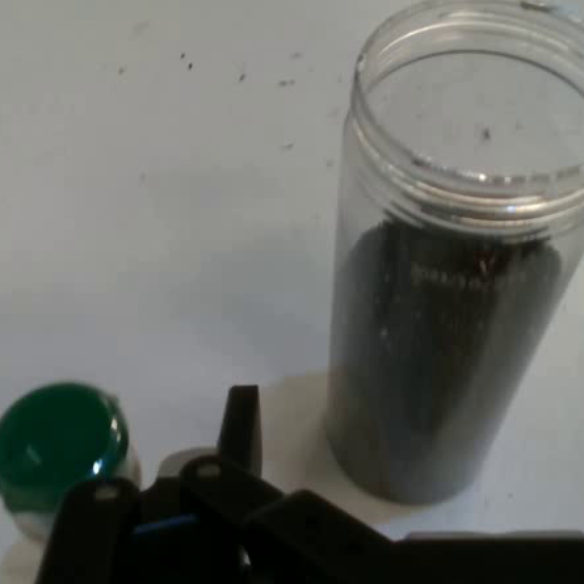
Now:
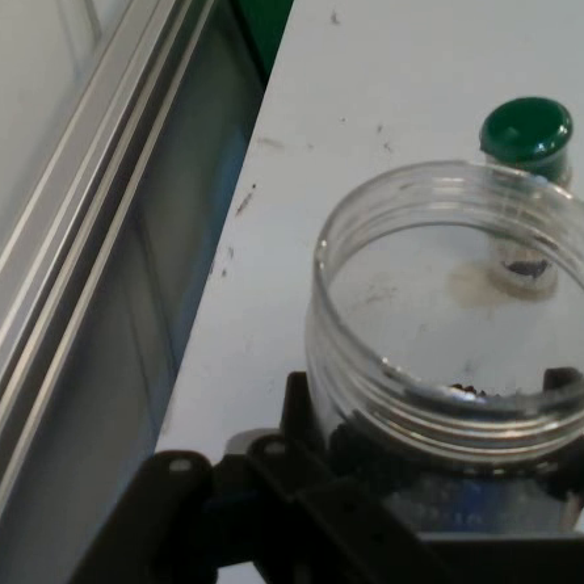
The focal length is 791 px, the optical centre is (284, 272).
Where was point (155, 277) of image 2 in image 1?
out of view
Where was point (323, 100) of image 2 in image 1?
out of view
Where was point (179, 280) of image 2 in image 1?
out of view
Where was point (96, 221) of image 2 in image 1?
out of view
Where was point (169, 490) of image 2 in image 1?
on the gripper
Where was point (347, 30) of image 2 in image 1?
out of view
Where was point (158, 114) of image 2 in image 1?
out of view
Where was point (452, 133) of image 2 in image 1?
[33, 313]
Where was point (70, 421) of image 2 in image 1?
out of view
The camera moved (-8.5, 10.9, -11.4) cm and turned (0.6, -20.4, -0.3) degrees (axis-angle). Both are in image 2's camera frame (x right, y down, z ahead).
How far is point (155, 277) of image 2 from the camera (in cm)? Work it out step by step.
Match in image 1: out of view, so can't triangulate
Depth ≈ 83.5 cm
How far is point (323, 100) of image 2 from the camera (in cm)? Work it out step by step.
Match in image 1: out of view, so can't triangulate
Depth ≈ 55.2 cm
